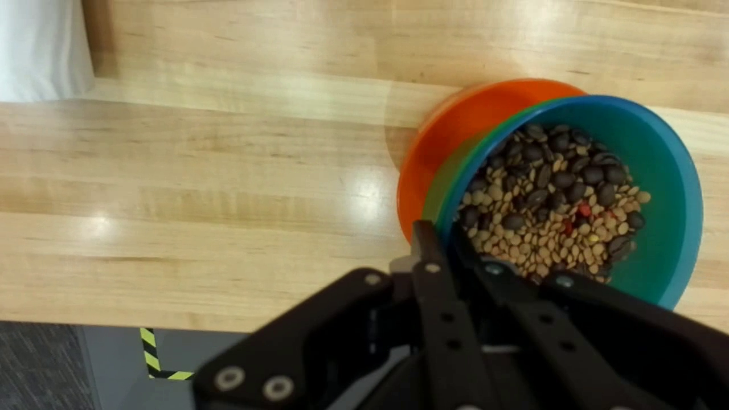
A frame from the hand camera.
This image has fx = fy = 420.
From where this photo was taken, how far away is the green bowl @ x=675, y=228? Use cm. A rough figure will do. 18 centimeters
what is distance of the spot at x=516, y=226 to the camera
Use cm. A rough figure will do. 20 centimeters
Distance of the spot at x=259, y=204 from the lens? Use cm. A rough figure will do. 27 centimeters
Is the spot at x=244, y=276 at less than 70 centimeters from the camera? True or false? true
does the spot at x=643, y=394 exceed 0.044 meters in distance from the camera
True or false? true
